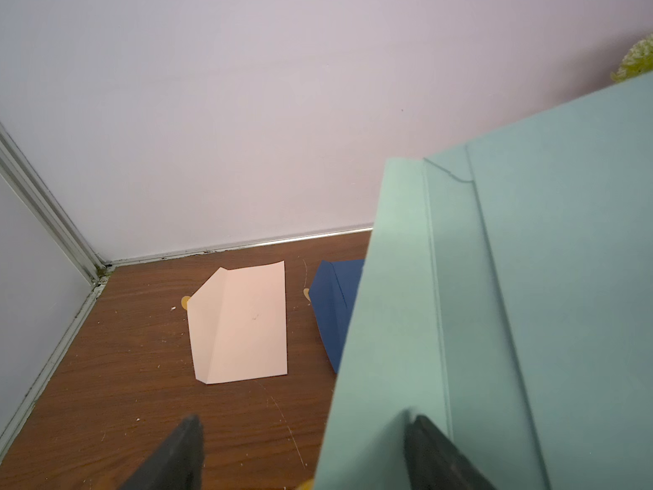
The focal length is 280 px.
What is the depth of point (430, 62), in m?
0.435
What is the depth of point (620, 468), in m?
0.074
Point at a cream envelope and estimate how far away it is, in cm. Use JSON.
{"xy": [236, 307], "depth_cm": 47.7}
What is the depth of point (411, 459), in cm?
8.7
